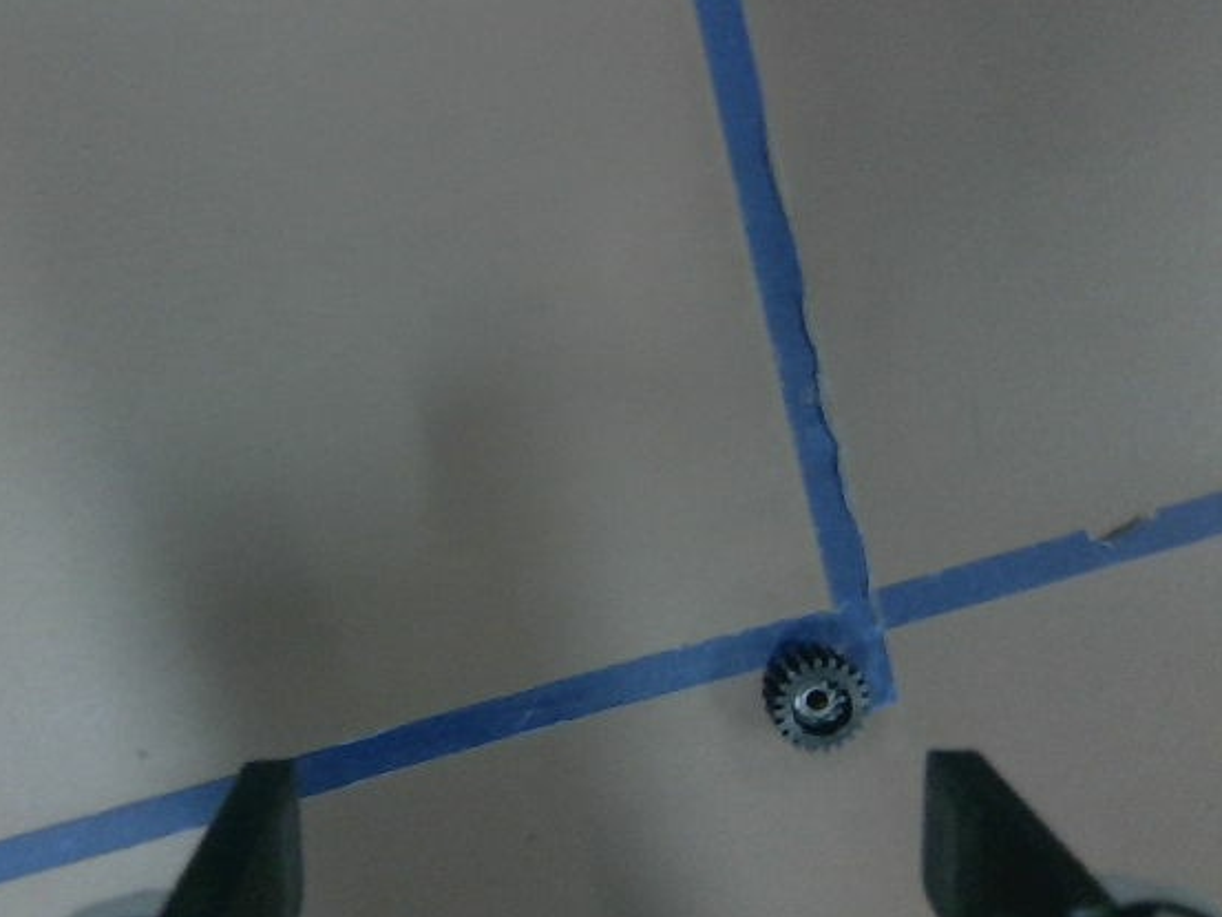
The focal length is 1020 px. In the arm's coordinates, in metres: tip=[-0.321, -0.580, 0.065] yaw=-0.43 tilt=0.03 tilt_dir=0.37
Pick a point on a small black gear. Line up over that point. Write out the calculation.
Small black gear: at (816, 688)
Going straight down, the gripper lands at: (575, 636)
Gap right in the image: about 0.052 m
Gap up in the image: about -0.011 m
Image right, in the arm's axes = (cos(yaw), sin(yaw)) = (cos(-0.43), sin(-0.43)) = (0.909, -0.417)
Image up, in the arm's axes = (-sin(yaw), cos(yaw)) = (0.417, 0.909)
Move = gap right * image right + gap up * image up = 0.052 * (0.909, -0.417) + (-0.011) * (0.417, 0.909) = (0.043, -0.032) m
Target = tip + move = (-0.321, -0.580) + (0.043, -0.032) = (-0.278, -0.612) m
Length of the move = sqrt(0.043^2 + (-0.032)^2) = 0.054 m
Lined up before moving (within 0.02 m)? 0.054 >= 0.02, so no
